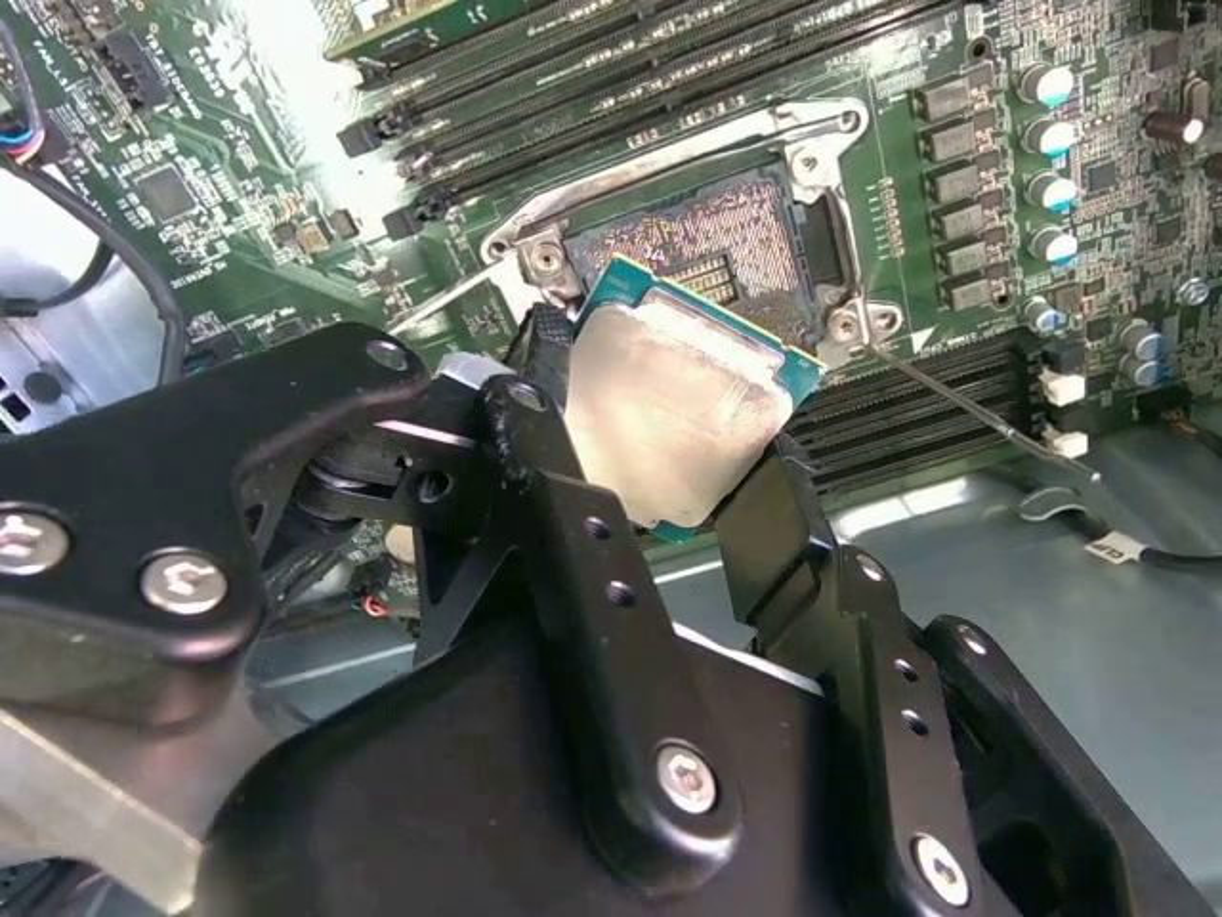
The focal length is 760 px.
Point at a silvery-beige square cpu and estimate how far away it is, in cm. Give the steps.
Position in the image: (678, 402)
Edge pixels: (571, 352), (756, 459)
Size in pixels = sqrt((756 - 571)^2 + (459 - 352)^2) = 214 px
Physical size: about 4.2 cm
Distance = focal length * physical size / size in pixels = 760 * 4.2 / 214 = 14.9 cm
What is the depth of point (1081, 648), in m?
0.186
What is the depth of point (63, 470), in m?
0.063
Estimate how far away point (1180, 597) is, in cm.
18.8
